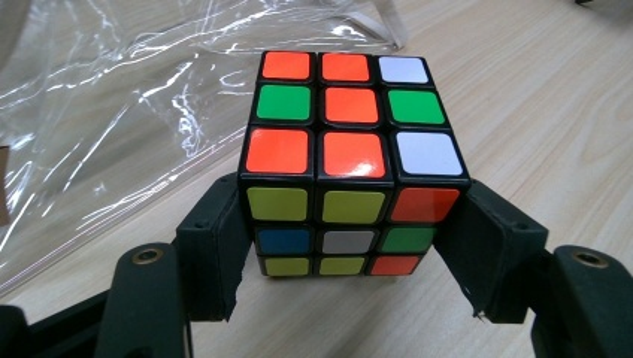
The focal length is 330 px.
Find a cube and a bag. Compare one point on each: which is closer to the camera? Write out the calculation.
Cube: pixel (351, 149), depth ~ 7.7 cm
Bag: pixel (112, 112), depth ~ 16.2 cm
Compare the depths: 7.7 < 16.2
Answer: cube
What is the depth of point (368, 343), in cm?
11.3
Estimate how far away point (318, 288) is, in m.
0.12
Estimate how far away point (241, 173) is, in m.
0.07
